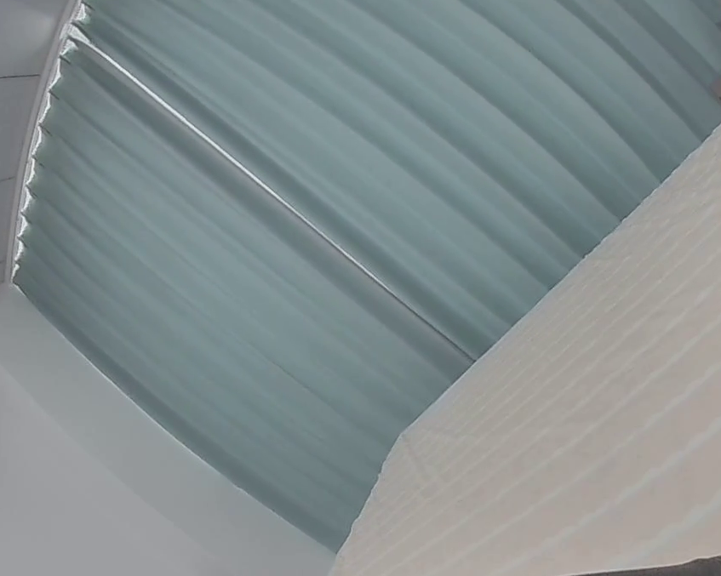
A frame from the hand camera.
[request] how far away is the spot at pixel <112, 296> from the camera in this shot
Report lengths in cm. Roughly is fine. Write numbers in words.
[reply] Two hundred forty-two centimetres.
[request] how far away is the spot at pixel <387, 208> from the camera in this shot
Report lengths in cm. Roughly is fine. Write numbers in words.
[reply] One hundred seventy-two centimetres.
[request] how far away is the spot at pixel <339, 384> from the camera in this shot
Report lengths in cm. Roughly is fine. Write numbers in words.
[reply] Two hundred six centimetres.
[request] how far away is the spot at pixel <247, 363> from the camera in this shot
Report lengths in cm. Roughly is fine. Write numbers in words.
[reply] Two hundred twenty-one centimetres.
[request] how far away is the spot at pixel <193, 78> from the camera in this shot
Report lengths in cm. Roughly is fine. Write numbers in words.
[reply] One hundred eighty-five centimetres.
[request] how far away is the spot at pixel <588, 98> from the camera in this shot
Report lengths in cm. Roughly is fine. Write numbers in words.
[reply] One hundred thirty-five centimetres.
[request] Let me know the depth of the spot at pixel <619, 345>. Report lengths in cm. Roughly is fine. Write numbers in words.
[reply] Fifty-nine centimetres.
